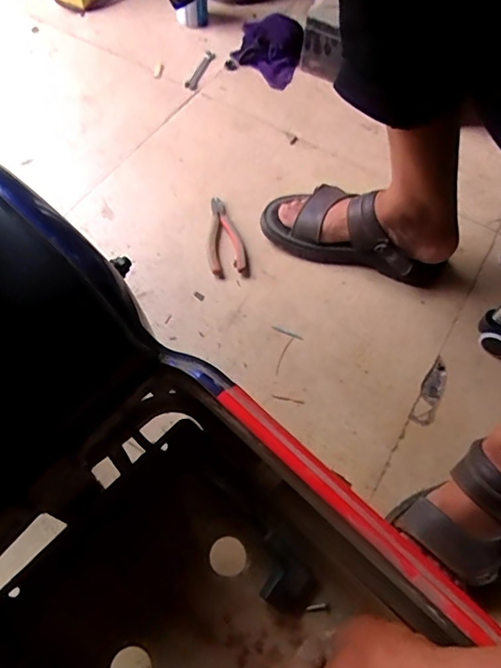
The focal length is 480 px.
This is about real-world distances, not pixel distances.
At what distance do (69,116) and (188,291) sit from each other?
470mm

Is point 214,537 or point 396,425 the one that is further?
point 396,425

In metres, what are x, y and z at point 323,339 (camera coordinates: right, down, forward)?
(0.104, 0.008, 0.679)

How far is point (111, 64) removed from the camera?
0.959 m

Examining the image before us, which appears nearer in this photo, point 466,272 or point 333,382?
point 333,382

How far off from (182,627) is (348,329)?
439 millimetres

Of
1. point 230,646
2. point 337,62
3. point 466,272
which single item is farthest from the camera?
point 337,62

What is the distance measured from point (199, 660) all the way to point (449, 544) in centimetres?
28.9

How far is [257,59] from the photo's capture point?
0.962 m

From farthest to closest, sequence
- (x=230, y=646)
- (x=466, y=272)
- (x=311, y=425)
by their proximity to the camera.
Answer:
(x=466, y=272) > (x=311, y=425) > (x=230, y=646)

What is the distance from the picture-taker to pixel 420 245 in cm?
66.4

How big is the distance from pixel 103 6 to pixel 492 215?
93.4 centimetres

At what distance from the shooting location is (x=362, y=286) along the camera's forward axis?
2.378ft

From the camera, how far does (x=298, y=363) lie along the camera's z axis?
660 mm

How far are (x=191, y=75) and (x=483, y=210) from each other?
2.009ft

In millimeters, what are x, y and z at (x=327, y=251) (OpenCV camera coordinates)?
(115, -124, 723)

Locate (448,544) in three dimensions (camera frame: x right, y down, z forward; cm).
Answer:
(20.9, 22.1, 50.5)

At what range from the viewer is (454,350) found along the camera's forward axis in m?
0.676

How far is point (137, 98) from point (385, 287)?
1.980 feet

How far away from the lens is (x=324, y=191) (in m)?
0.732

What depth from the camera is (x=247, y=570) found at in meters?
0.387

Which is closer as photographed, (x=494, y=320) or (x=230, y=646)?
(x=230, y=646)

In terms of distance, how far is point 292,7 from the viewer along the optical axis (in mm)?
1086
